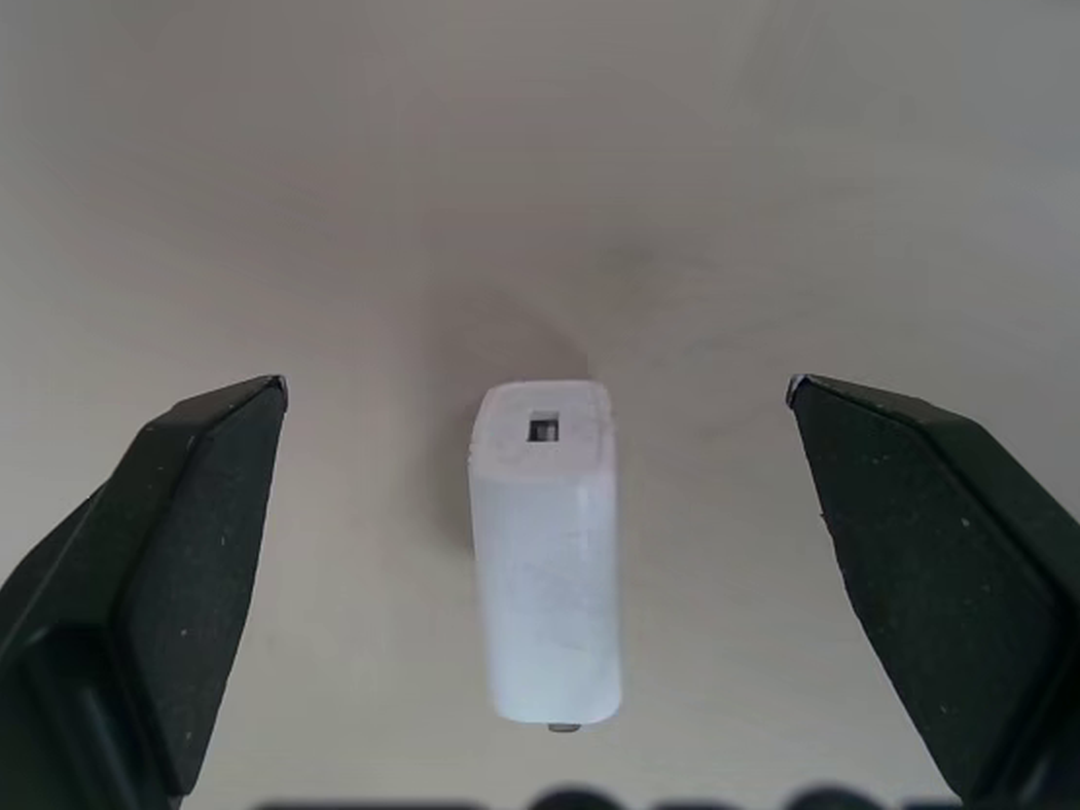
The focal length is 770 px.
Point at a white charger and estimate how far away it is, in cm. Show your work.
Pixel: (541, 550)
Opposite edges: (539, 380), (548, 725)
Size in pixels = sqrt((548 - 539)^2 + (725 - 380)^2) = 345 px
True size: about 6.2 cm
Depth = focal length * true size / size in pixels = 770 * 6.2 / 345 = 13.8 cm
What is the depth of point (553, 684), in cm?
13.5
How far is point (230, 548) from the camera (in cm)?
8.1
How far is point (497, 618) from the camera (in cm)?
13.5
